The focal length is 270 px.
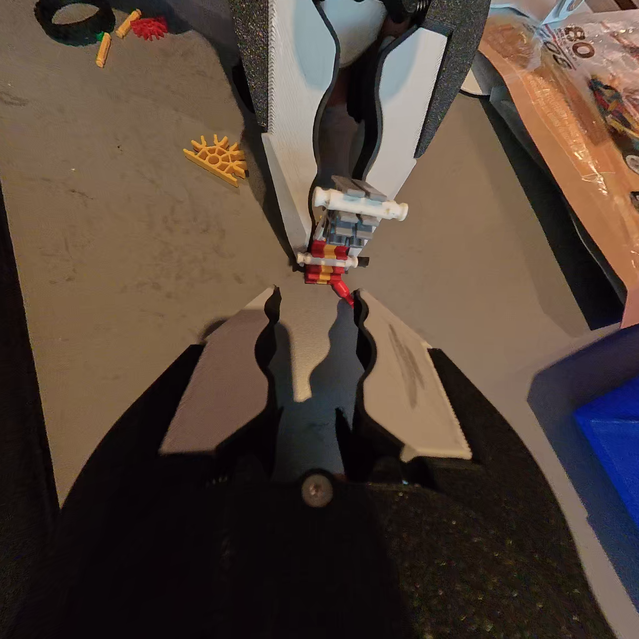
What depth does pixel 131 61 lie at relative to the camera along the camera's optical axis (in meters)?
0.179

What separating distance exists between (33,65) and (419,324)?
0.292 m

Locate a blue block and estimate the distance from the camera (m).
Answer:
[612,449], 0.122 m

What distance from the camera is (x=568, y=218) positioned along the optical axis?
187mm

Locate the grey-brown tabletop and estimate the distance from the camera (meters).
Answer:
(121,242), 0.152 meters

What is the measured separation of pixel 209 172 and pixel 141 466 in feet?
0.549

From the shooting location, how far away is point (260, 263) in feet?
0.517

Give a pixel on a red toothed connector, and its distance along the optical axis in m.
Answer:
(149, 27), 0.183 m

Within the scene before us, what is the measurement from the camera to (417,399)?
7.5 centimetres

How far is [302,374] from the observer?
0.479 feet

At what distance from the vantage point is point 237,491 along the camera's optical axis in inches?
2.01

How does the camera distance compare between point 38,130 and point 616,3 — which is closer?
point 38,130

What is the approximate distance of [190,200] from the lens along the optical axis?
162 millimetres

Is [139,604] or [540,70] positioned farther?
[540,70]

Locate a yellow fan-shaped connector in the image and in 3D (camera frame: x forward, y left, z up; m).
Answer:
(218, 159), at (0.164, 0.062, 0.098)

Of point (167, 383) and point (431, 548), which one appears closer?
point (431, 548)

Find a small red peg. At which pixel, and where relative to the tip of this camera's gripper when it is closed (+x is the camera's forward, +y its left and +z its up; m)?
(344, 290), offset (0.001, -0.014, 0.002)

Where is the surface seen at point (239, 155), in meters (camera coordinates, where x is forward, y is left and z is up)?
(0.166, 0.049, 0.102)

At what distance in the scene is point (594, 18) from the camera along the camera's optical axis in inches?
9.03

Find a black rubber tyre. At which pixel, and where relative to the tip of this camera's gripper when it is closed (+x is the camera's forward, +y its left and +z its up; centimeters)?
(74,20), offset (2.8, 16.6, 18.7)

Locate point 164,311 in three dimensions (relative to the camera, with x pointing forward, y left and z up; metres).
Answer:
(0.146, 0.084, 0.004)

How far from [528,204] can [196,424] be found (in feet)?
0.782

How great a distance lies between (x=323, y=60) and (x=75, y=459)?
202mm
